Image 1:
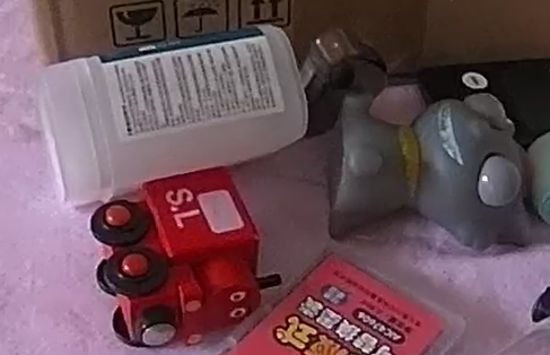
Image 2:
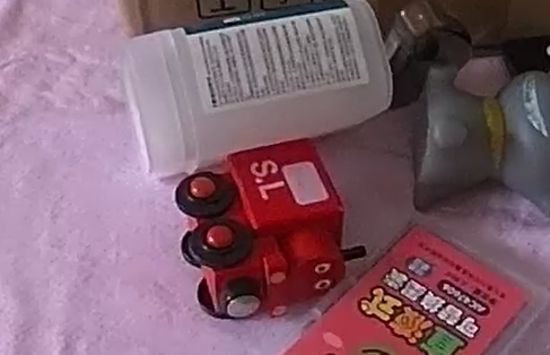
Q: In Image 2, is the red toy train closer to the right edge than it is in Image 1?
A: Yes.
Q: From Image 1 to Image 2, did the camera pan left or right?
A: Left.
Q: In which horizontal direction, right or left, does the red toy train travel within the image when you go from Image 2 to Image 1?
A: Left.
